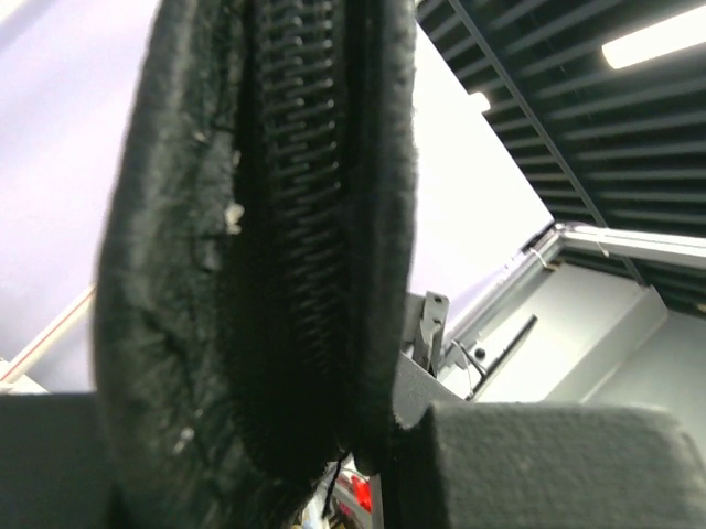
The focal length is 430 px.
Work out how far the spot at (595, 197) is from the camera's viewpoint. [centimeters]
Approximately 295.9 centimeters.
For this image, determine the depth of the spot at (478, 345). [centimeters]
Approximately 91.0 centimeters.
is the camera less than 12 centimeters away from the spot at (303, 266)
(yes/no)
Yes.
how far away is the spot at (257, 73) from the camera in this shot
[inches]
Approximately 2.3 inches.
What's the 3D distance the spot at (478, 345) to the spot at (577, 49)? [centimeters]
Approximately 203.5 centimeters.
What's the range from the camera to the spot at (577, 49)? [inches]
Approximately 86.7 inches.
